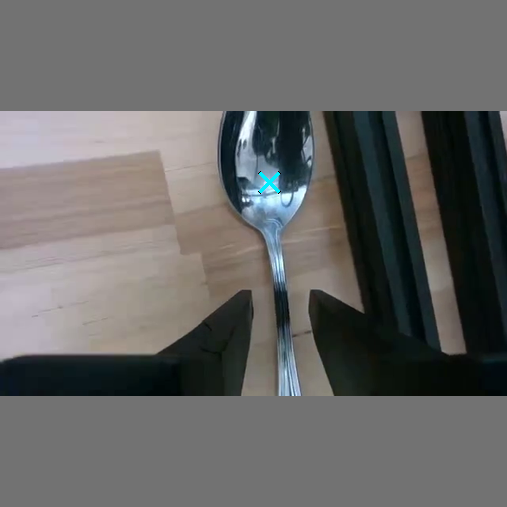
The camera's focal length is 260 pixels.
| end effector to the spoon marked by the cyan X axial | 8 millimetres |
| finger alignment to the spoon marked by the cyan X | left 5 millimetres, up 47 millimetres |
